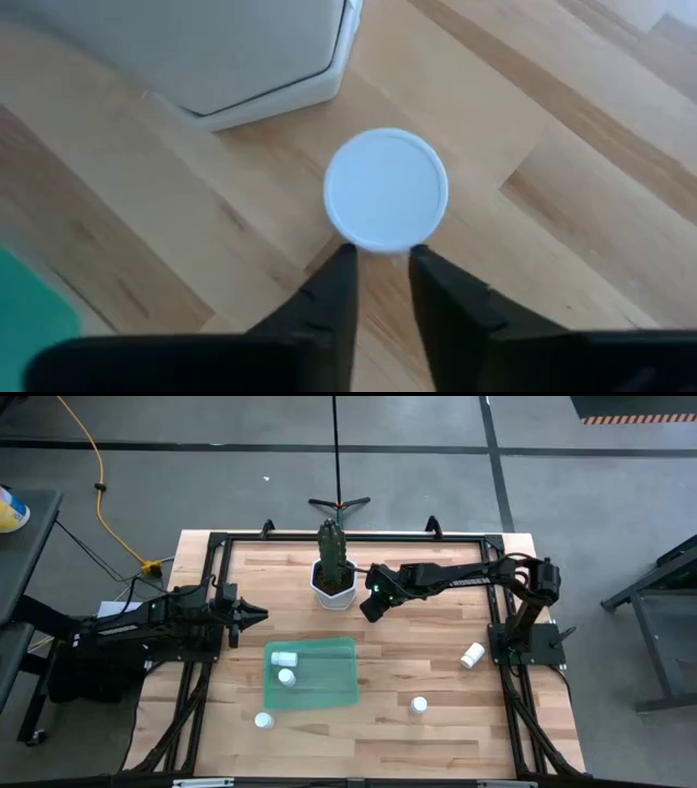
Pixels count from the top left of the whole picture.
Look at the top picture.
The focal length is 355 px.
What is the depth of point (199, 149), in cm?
18.1
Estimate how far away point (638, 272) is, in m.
0.158
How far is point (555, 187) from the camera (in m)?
0.164
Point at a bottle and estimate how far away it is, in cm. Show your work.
Pixel: (388, 187)
Opposite edges: (386, 127), (386, 253)
Size in the image = 253 - 127 = 126 px
Physical size ≈ 3.5 cm
Distance = focal length * physical size / size in the image = 355 * 3.5 / 126 = 9.9 cm
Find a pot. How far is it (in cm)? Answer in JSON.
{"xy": [218, 54], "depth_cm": 10.4}
